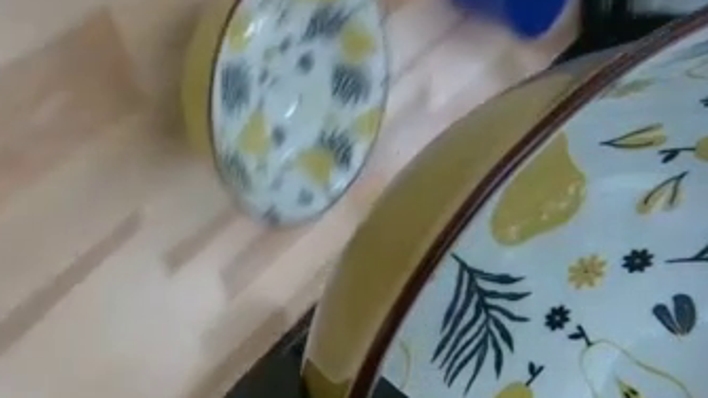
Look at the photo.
### Distance of the spot at <656, 83> from the lens, in mm?
122 mm

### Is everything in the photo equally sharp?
No, the nearby dish on the right is fairly clear, while the background and the smaller dish are blurry.

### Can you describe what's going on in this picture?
A large patterned dish with a yellow outside and a brown rim fills the right side, close to the camera. Behind it, a smaller dish with a similar yellow and dark pattern sits over a light wood-look surface. Something blue is partly visible at the top edge.

### Judging by depth only, is the spot at <286, 49> nearer to the viewer than the spot at <394, 295>?
no

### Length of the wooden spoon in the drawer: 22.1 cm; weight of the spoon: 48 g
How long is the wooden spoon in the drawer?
22.1 cm

### Is the spot at <493, 43> nearer than 200 mm to the camera or not?
no

### With the held bowl near <649, 286> as zero, what's the depth of the spot at <330, 49>, in mm?
204 mm

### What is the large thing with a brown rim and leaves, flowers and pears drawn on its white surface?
It's a patterned bowl with a yellow outside.

